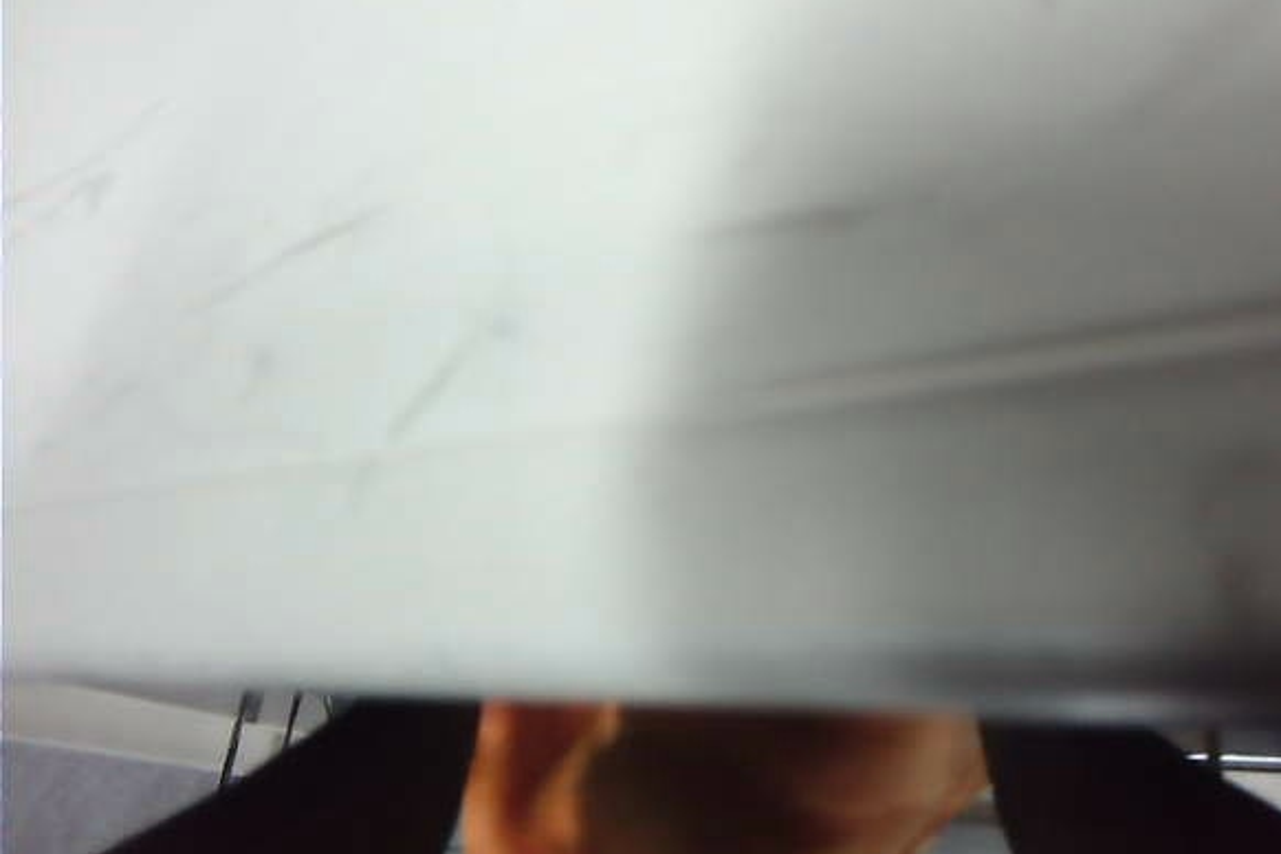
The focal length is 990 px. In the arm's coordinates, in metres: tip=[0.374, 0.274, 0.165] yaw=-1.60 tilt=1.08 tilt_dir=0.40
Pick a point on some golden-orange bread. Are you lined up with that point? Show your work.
Golden-orange bread: pixel (628, 833)
Where the gripper would land if lowered straight down: (729, 666)
Error right in the image ≈ -0.023 m
Error up in the image ≈ -0.017 m
Image right, in the arm's axes = (cos(yaw), sin(yaw)) = (cos(-1.60), sin(-1.60)) = (-0.029, -1.000)
Image up, in the arm's axes = (-sin(yaw), cos(yaw)) = (1.000, -0.029)
Move = error right × image right + error up × image up = -0.023 × (-0.029, -1.000) + (-0.017) × (1.000, -0.029) = (-0.016, 0.023) m
Goal = tip + move = (0.374, 0.274) + (-0.016, 0.023) = (0.358, 0.297) m
Distance to move = √((-0.016)² + 0.023²) = 0.028 m
Lined up (within 0.02 m)? 0.028 ≥ 0.02, so no
